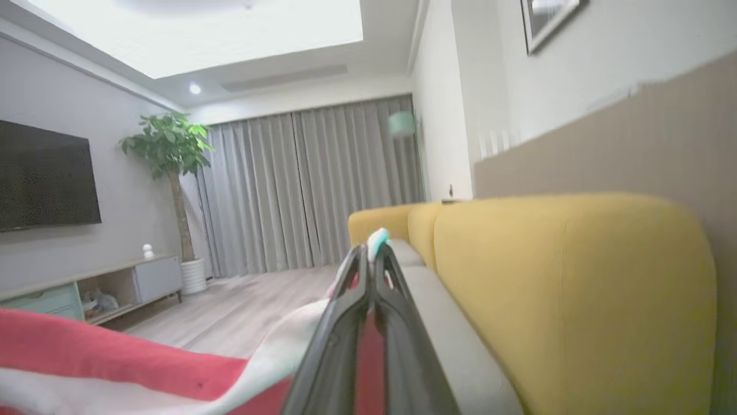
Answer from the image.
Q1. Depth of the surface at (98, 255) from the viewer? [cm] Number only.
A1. 227.0

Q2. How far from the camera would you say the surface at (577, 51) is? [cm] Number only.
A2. 107.5

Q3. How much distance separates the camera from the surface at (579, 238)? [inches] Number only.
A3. 18.7

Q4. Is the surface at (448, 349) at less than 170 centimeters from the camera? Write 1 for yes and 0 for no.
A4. 1

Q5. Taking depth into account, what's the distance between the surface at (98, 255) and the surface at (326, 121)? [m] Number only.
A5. 2.650

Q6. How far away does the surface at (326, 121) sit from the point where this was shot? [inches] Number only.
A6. 139.8

